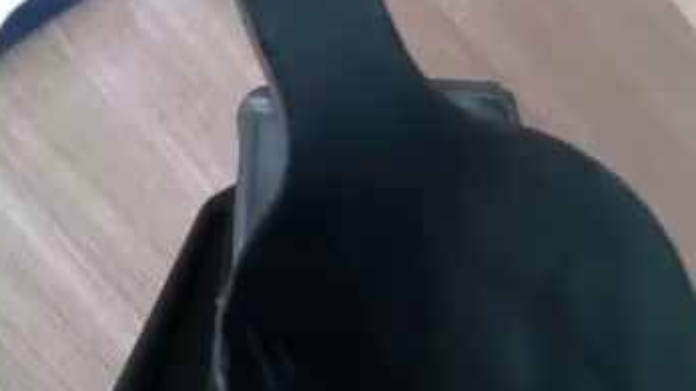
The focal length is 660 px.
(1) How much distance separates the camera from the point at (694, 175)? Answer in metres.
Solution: 0.388 metres
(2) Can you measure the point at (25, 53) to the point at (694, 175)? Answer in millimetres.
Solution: 363 millimetres
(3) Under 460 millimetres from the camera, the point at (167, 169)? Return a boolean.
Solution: True
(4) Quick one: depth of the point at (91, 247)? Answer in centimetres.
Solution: 30.0 centimetres
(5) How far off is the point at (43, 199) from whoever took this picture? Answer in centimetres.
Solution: 29.7 centimetres
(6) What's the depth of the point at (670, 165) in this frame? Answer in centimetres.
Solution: 38.5 centimetres
